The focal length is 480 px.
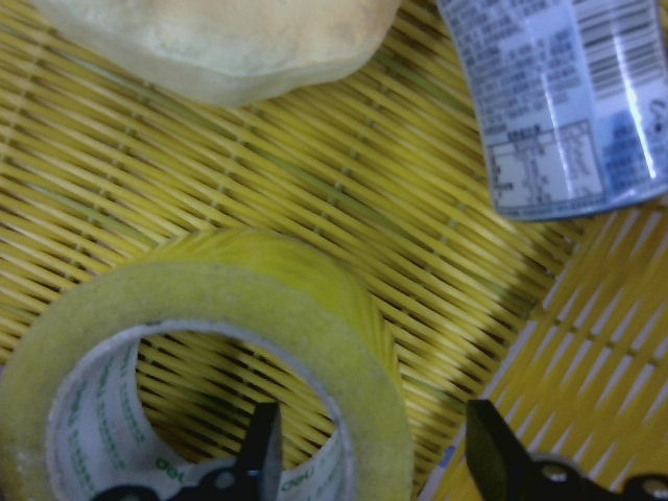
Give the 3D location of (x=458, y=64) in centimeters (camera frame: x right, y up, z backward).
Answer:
(3.8, 5.7, -14.7)

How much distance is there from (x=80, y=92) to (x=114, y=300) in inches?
3.10

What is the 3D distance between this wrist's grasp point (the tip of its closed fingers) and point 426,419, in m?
0.024

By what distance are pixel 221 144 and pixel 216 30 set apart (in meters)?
0.048

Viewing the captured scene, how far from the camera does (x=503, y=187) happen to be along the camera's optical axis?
0.123m

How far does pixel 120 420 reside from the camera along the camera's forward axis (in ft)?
0.509

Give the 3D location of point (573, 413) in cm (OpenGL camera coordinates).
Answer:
(6.8, -4.6, -13.8)

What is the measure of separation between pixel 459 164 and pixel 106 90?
0.115m

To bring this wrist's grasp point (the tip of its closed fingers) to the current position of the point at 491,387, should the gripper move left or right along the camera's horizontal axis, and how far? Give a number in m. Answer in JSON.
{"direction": "right", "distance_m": 0.042}

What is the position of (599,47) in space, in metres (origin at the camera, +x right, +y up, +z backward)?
(0.056, 0.044, -0.103)

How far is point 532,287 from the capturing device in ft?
0.528

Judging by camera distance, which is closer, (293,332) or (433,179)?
(293,332)

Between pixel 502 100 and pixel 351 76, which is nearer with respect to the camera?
pixel 502 100

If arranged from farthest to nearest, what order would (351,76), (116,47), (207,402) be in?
(207,402) → (351,76) → (116,47)

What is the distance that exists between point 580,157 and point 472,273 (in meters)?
0.061

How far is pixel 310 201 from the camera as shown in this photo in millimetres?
160

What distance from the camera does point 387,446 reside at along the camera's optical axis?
121mm

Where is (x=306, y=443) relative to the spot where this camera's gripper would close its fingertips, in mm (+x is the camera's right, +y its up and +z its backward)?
(-23, -12, -17)

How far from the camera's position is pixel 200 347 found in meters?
0.171

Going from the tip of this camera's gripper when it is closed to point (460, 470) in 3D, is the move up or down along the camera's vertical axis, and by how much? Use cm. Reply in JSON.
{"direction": "down", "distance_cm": 1.9}

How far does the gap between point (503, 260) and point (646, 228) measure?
41 mm

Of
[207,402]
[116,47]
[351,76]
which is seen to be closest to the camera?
[116,47]

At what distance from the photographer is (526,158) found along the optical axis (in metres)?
0.115

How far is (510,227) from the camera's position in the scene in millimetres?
157

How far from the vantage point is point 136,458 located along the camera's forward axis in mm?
157

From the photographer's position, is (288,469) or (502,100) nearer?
(502,100)

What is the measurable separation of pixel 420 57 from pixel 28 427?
15.0 centimetres
